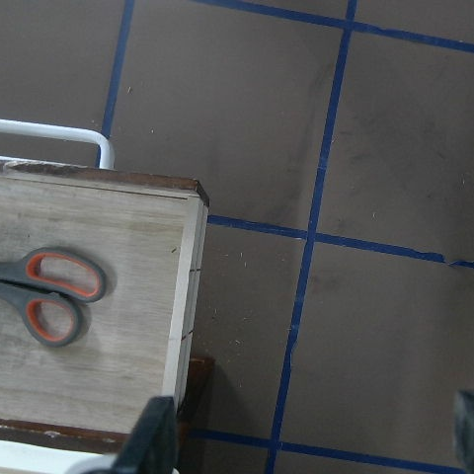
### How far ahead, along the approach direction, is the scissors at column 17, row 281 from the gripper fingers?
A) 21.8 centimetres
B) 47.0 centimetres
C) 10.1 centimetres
A

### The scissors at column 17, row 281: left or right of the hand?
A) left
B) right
A

